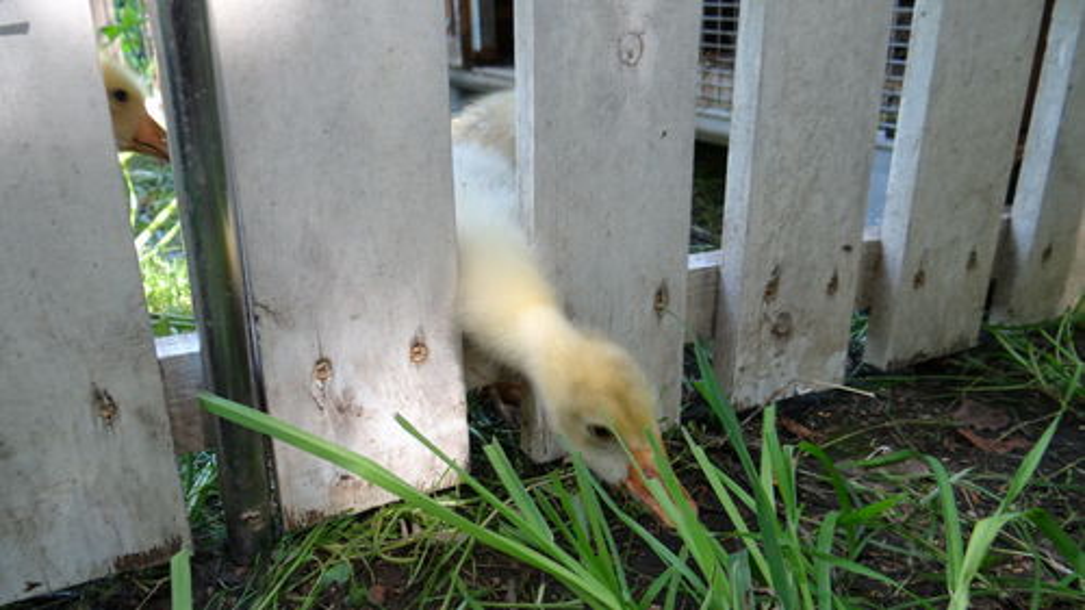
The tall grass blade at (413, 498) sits 58.5 centimetres from the camera.
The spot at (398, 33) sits 68.7 centimetres from the camera.
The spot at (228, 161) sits 67.1 centimetres from the camera.
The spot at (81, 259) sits 65.5 centimetres from the camera.
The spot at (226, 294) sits 68.7 centimetres from the camera.
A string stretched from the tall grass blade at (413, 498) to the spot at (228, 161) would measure 21.9 centimetres.
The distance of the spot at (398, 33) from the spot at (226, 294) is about 17.3 centimetres.
